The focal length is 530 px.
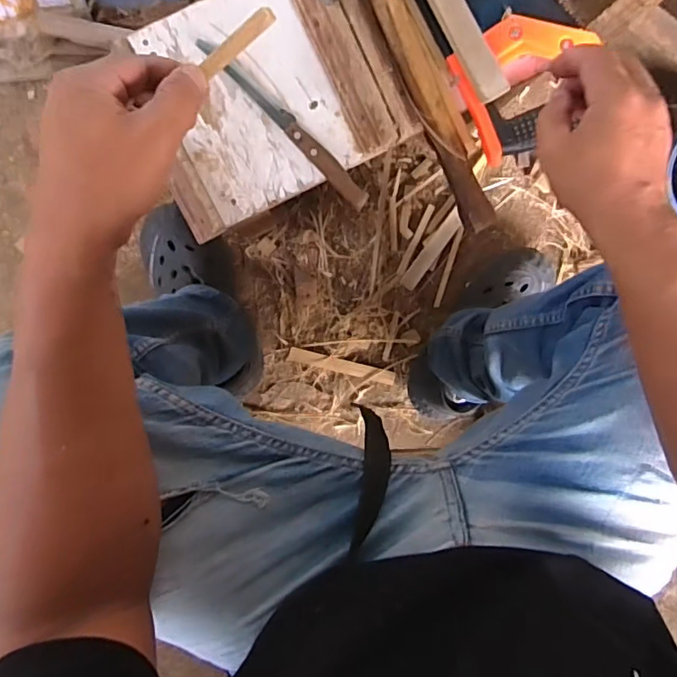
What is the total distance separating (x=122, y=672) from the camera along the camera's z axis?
28.1 centimetres

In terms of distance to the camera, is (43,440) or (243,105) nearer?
(43,440)

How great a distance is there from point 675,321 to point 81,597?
0.38 meters

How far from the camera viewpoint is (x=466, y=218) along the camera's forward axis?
483mm

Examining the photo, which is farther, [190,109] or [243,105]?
[243,105]

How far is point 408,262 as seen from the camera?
2.550 ft

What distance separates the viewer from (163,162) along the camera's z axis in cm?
28.5

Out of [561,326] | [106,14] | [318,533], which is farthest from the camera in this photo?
[106,14]

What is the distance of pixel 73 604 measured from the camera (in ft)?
0.92

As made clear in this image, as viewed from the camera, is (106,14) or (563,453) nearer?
(563,453)

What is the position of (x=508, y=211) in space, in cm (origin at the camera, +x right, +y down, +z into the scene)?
(25.2, -18.8, 77.7)

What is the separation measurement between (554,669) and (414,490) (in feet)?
0.60

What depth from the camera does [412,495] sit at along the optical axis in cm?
43.6

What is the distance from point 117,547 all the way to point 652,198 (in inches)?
15.18

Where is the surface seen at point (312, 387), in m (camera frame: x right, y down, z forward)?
(-0.040, 0.075, 0.803)

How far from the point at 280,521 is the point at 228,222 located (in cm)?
26.2

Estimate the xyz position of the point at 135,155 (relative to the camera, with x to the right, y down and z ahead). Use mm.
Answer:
(-106, -95, 273)

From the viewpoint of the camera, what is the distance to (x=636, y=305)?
0.34 meters

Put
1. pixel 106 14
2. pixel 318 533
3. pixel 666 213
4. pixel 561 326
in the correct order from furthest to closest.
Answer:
pixel 106 14 > pixel 561 326 > pixel 318 533 > pixel 666 213

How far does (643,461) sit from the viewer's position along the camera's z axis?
0.41 meters

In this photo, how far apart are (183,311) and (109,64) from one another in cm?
31.8

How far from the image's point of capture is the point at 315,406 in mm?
806

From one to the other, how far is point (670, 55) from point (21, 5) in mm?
855
